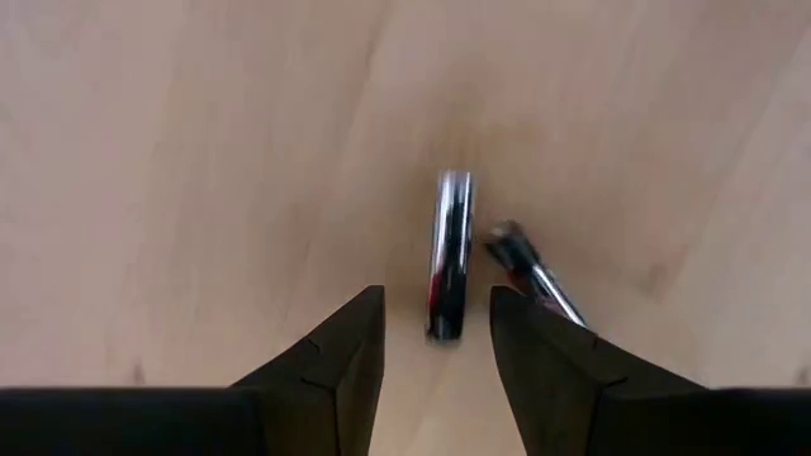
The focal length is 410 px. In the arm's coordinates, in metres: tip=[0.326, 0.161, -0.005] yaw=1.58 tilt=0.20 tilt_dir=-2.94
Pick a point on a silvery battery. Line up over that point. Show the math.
Silvery battery: pixel (449, 257)
Where the gripper would land: (446, 303)
Gap right in the image: about 0.000 m
Gap up in the image: about 0.014 m
Image right, in the arm's axes = (cos(yaw), sin(yaw)) = (cos(1.58), sin(1.58)) = (-0.009, 1.000)
Image up, in the arm's axes = (-sin(yaw), cos(yaw)) = (-1.000, -0.009)
Move = gap right * image right + gap up * image up = 0.000 * (-0.009, 1.000) + 0.014 * (-1.000, -0.009) = (-0.014, 0.000) m
Target = tip + move = (0.326, 0.161) + (-0.014, 0.000) = (0.312, 0.161) m
Distance to move = sqrt((-0.014)^2 + 0.000^2) = 0.014 m
Lined up before moving (within 0.02 m)? 0.014 < 0.02, so yes
